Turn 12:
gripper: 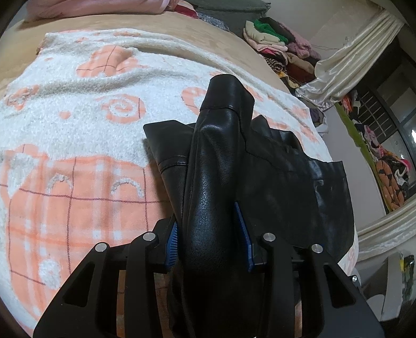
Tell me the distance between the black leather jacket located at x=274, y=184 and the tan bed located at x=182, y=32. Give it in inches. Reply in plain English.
The distance separating the black leather jacket located at x=274, y=184 and the tan bed located at x=182, y=32 is roughly 26.8 inches.
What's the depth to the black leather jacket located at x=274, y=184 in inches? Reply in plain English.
From the viewpoint of this photo, the black leather jacket located at x=274, y=184 is 7.4 inches away.
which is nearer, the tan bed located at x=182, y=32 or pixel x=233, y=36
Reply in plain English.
For the tan bed located at x=182, y=32 versus pixel x=233, y=36, closer to the camera is the tan bed located at x=182, y=32.
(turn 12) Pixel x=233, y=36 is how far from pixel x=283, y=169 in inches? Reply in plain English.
The distance of pixel x=283, y=169 from pixel x=233, y=36 is about 56.6 inches.
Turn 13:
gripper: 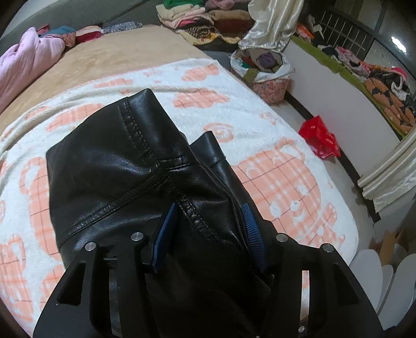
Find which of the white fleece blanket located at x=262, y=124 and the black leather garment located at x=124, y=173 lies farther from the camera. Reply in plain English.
Measured from the camera, the farther of the white fleece blanket located at x=262, y=124 and the black leather garment located at x=124, y=173 is the white fleece blanket.
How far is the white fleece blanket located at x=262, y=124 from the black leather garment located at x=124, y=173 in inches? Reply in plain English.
The direct distance between the white fleece blanket located at x=262, y=124 and the black leather garment located at x=124, y=173 works out to 12.5 inches.
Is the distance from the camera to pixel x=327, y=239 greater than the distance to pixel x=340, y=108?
no
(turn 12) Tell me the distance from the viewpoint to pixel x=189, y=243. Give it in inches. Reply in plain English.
The distance from the camera to pixel x=189, y=243 is 3.5 inches.
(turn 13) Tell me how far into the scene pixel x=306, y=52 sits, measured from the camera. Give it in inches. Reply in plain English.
Pixel x=306, y=52 appears at a camera distance of 39.9 inches.
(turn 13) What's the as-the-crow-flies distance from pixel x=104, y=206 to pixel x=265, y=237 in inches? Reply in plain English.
In the real scene, pixel x=104, y=206 and pixel x=265, y=237 are separated by 5.1 inches, point to point.
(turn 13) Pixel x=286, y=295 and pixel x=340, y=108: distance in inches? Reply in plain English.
From pixel x=286, y=295 to pixel x=340, y=108 it is 61.9 inches.
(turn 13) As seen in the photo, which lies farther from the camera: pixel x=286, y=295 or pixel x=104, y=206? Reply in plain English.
As for pixel x=286, y=295 and pixel x=104, y=206, the farther away is pixel x=104, y=206.
